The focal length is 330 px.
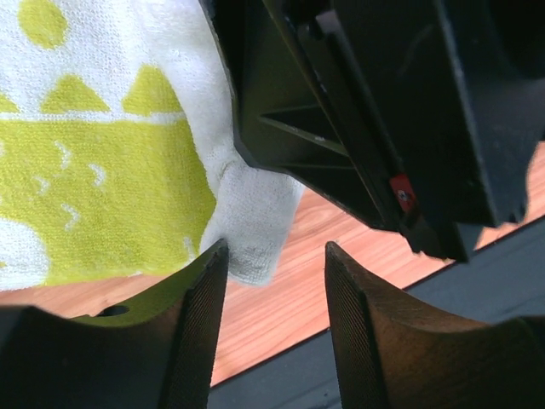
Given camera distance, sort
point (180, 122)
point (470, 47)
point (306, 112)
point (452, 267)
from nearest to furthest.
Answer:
point (470, 47)
point (306, 112)
point (180, 122)
point (452, 267)

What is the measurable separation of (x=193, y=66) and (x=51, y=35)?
5.1cm

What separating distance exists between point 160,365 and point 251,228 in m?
0.079

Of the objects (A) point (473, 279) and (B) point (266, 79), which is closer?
(B) point (266, 79)

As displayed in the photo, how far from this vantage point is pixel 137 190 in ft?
0.468

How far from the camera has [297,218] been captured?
175 mm

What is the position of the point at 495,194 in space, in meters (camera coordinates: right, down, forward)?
(0.027, -0.002, 0.041)

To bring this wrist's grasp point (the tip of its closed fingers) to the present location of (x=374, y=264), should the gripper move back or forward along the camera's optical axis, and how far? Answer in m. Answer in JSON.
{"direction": "forward", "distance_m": 0.045}

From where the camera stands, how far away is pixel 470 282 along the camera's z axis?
0.209 m

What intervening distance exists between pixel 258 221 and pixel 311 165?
0.045m

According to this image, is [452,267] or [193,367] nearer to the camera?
[193,367]

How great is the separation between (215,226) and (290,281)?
68mm

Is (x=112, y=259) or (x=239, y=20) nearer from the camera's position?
(x=239, y=20)

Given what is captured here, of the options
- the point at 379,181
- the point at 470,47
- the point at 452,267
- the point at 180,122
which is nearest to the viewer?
the point at 470,47

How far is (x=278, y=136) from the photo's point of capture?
0.334 feet

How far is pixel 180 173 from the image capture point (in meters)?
0.144

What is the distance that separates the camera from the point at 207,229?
0.484 feet

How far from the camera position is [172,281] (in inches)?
3.88

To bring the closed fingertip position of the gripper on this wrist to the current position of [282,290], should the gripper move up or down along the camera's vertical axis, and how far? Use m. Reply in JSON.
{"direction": "down", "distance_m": 0.028}

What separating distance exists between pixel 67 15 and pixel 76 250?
9.2cm

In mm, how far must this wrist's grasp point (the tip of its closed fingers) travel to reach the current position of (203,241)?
32

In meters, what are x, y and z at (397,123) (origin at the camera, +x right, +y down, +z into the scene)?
(0.014, -0.010, 0.040)

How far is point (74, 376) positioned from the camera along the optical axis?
0.044m

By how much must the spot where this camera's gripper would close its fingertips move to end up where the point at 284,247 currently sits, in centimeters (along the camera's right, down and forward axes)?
(0.5, 0.1, 3.1)

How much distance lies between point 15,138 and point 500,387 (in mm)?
161

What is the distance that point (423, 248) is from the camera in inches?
2.33

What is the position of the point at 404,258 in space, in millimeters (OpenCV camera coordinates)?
(75, 31, 196)
